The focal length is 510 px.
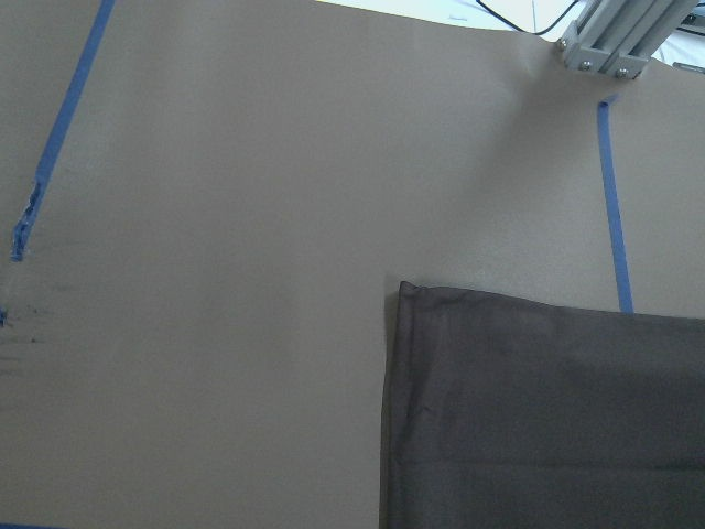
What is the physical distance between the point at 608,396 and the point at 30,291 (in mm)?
364

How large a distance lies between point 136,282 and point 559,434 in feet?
0.908

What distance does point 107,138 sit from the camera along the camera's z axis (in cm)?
34.8

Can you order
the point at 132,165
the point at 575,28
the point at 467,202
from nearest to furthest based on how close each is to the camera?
the point at 132,165 → the point at 467,202 → the point at 575,28

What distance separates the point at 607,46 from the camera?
0.409m

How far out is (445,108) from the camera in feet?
1.318

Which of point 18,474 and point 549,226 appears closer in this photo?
point 18,474

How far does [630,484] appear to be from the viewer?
1.019ft

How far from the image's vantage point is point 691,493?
314mm

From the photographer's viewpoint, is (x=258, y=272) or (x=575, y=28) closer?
(x=258, y=272)

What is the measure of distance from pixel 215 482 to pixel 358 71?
1.013ft

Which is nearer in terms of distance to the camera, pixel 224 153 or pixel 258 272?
pixel 258 272

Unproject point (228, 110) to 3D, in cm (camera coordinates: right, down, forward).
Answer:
(-9.0, -11.4, 37.1)

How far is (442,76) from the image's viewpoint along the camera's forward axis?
16.30 inches

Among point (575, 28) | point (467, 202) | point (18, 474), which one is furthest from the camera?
point (575, 28)

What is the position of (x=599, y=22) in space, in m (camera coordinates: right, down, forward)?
(0.188, -0.187, 0.390)

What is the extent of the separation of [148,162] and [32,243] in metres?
0.087

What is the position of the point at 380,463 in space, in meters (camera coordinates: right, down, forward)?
(0.016, 0.113, 0.295)

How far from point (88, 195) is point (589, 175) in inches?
14.23

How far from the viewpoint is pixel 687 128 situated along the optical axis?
1.418 ft

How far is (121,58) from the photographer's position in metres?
0.375

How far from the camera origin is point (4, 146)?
1.100 ft

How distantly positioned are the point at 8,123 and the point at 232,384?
0.767ft
